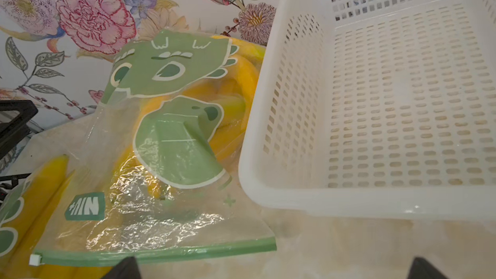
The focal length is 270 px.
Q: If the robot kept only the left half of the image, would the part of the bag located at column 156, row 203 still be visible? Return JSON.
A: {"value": "yes"}
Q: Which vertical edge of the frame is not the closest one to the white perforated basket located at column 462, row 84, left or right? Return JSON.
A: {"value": "left"}
